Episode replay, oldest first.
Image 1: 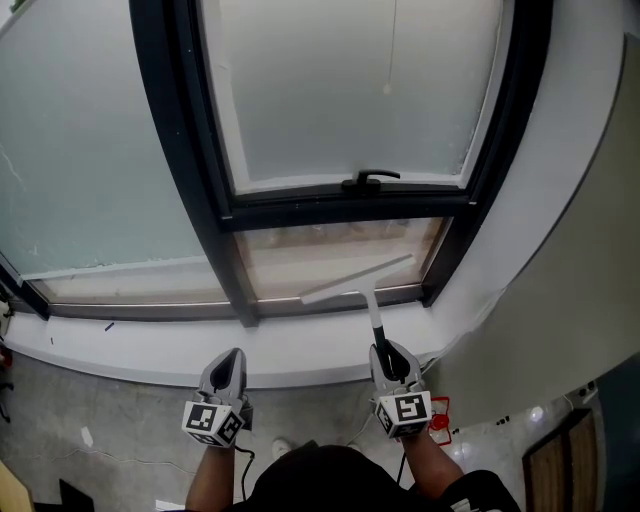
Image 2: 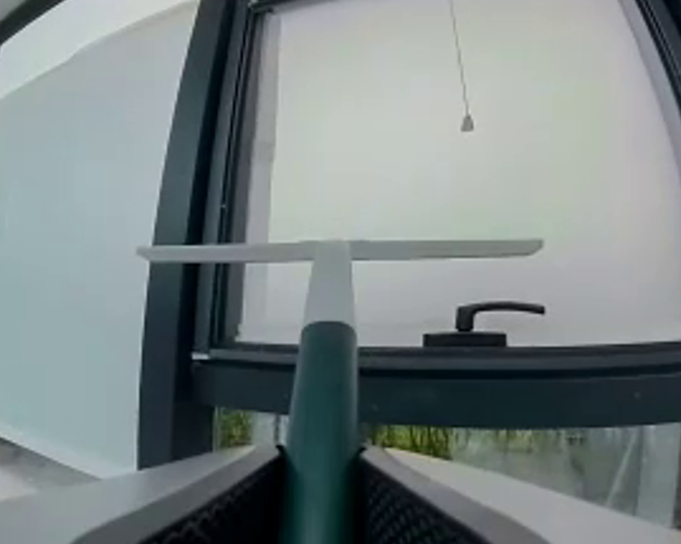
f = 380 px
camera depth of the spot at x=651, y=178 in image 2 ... 51.8 centimetres
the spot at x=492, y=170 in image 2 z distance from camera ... 59.6 centimetres
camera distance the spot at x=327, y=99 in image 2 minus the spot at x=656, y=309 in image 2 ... 22.5 centimetres
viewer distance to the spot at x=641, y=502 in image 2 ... 46.1 centimetres
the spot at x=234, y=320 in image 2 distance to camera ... 64.1 centimetres
